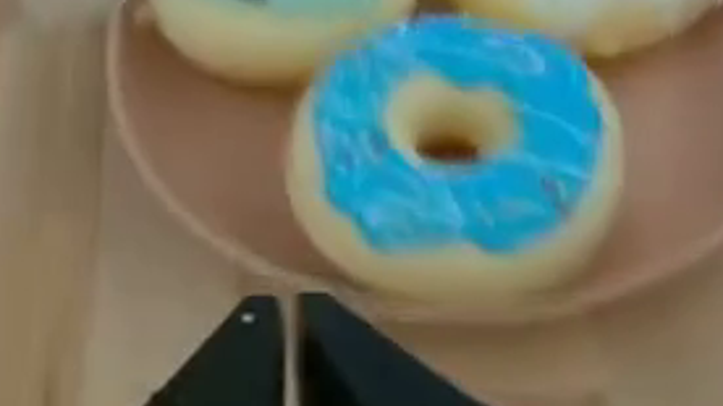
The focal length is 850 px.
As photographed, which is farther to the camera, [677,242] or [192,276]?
[192,276]

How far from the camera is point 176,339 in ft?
0.74

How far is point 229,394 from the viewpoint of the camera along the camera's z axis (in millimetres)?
75

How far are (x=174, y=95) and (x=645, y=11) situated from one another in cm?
12.9

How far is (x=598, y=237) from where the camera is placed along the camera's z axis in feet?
0.67

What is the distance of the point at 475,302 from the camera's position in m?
0.20

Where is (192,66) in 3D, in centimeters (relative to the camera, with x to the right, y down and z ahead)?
(-5.2, -4.2, 25.6)

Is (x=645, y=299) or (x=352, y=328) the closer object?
(x=352, y=328)

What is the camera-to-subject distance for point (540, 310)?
7.86 inches

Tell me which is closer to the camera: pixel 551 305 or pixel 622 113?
pixel 551 305

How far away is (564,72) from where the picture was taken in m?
0.22

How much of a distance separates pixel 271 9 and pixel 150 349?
0.10 m

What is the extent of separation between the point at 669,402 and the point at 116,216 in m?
0.15

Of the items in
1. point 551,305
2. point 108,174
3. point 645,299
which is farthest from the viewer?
point 108,174

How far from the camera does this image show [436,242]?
196 mm

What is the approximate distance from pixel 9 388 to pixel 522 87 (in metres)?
0.16

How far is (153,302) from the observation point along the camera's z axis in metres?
0.23

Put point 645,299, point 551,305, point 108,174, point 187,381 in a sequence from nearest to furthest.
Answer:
point 187,381 → point 551,305 → point 645,299 → point 108,174

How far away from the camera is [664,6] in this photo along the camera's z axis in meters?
0.23

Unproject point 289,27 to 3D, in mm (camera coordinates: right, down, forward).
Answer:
(-20, -47, 228)

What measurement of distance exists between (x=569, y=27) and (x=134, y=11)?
0.13 meters

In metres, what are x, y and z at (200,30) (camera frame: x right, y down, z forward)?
(-0.046, -0.049, 0.234)

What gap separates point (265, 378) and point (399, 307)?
123 millimetres
